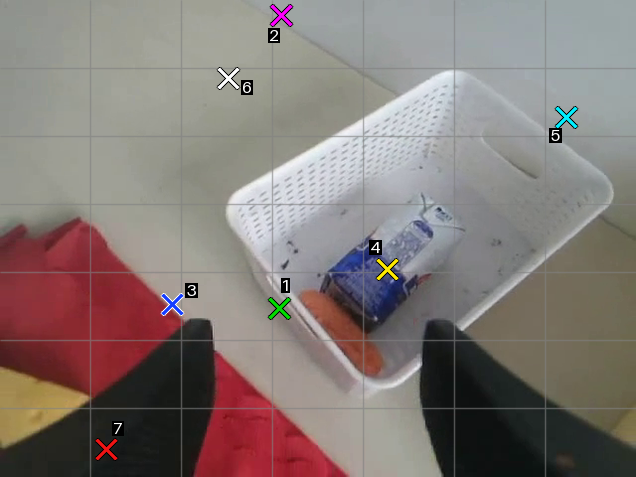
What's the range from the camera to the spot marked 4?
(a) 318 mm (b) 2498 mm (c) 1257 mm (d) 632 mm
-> a
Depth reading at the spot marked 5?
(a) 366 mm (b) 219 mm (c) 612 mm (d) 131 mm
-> a
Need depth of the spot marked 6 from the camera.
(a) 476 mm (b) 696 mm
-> a
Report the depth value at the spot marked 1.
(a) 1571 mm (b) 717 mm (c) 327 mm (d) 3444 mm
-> c
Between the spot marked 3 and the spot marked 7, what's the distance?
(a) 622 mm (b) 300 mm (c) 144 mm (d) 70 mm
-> b
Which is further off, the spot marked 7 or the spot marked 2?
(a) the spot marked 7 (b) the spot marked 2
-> b
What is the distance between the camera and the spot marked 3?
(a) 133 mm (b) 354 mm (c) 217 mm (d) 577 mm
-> b
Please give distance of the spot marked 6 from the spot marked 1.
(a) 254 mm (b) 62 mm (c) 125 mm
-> a
